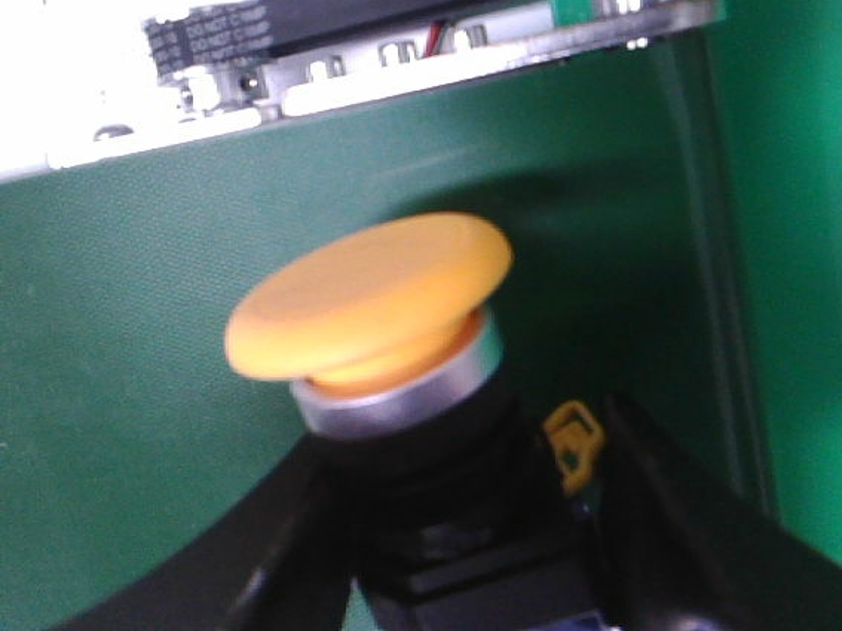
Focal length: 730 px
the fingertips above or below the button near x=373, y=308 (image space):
Below
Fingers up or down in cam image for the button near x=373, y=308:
Up
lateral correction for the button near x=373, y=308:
Left
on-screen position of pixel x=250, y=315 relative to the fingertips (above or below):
Above
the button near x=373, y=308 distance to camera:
90 millimeters
